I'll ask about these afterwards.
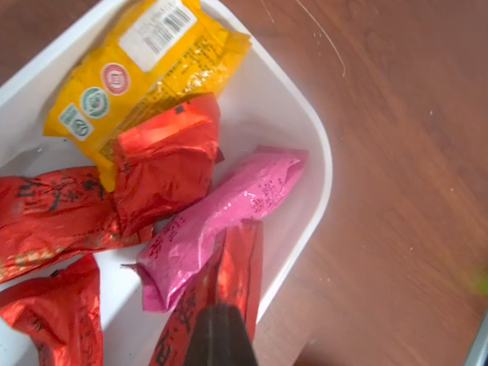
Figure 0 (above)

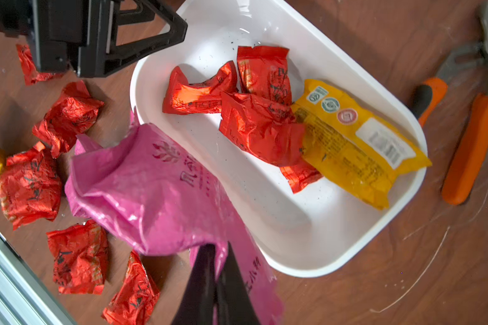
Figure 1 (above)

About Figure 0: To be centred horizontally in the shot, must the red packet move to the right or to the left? Right.
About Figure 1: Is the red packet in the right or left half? Left.
